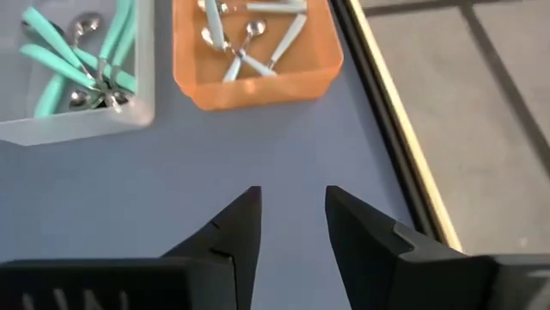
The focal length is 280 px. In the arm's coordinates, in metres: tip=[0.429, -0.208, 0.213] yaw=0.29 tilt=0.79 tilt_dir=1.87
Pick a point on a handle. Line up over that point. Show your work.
Handle: pixel (33, 51)
Spot straight below the gripper: (285, 254)
Gap right in the picture ≈ -0.320 m
Gap up in the picture ≈ 0.239 m
Picture right, in the arm's axes = (cos(yaw), sin(yaw)) = (cos(0.29), sin(0.29)) = (0.958, 0.286)
Picture up, in the arm's axes = (-sin(yaw), cos(yaw)) = (-0.286, 0.958)
Move = gap right · picture right + gap up · picture up = -0.320 · (0.958, 0.286) + 0.239 · (-0.286, 0.958) = (-0.375, 0.137) m
New position = tip + move = (0.429, -0.208) + (-0.375, 0.137) = (0.054, -0.071) m
Length of the move = √((-0.375)² + 0.137²) = 0.399 m
Lined up to begin with (within 0.02 m)? 0.399 ≥ 0.02, so no
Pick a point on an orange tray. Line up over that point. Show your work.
Orange tray: pixel (199, 70)
Spot straight below the gripper: (285, 254)
Gap right in the picture ≈ -0.113 m
Gap up in the picture ≈ 0.233 m
Picture right, in the arm's axes = (cos(yaw), sin(yaw)) = (cos(0.29), sin(0.29)) = (0.958, 0.286)
Picture up, in the arm's axes = (-sin(yaw), cos(yaw)) = (-0.286, 0.958)
Move = gap right · picture right + gap up · picture up = -0.113 · (0.958, 0.286) + 0.233 · (-0.286, 0.958) = (-0.175, 0.191) m
New position = tip + move = (0.429, -0.208) + (-0.175, 0.191) = (0.254, -0.017) m
Length of the move = √((-0.175)² + 0.191²) = 0.259 m
Lined up to begin with (within 0.02 m)? 0.259 ≥ 0.02, so no
